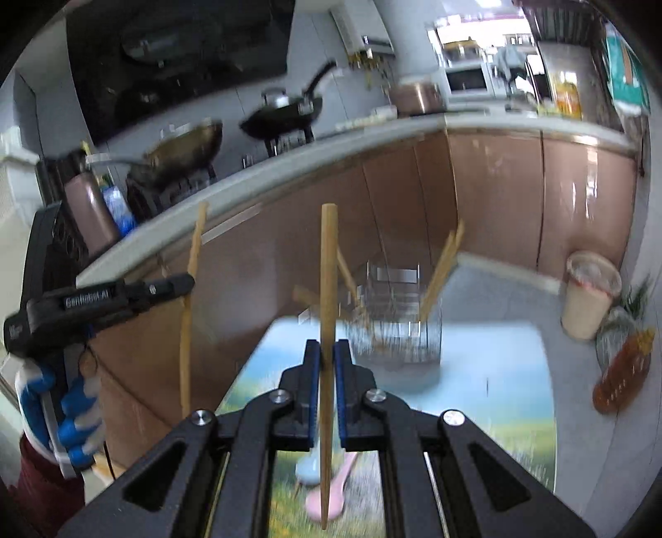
Question: Tell me if the surface at (471,313) is farther away than the surface at (526,377).
Answer: Yes.

Question: What's the depth to the surface at (322,77)? Tell me briefly.
Answer: About 550mm from the camera.

Question: the depth at the surface at (188,147)? Answer in a sentence.
Answer: I'd say 520mm.

Question: Now determine: the surface at (516,125) or the surface at (255,88), which is farther from the camera? Answer in a sentence.
Answer: That's the surface at (255,88).

Question: So how far away from us is the surface at (239,310) in this picture? Tell me briefly.
Answer: Depth: 557mm.

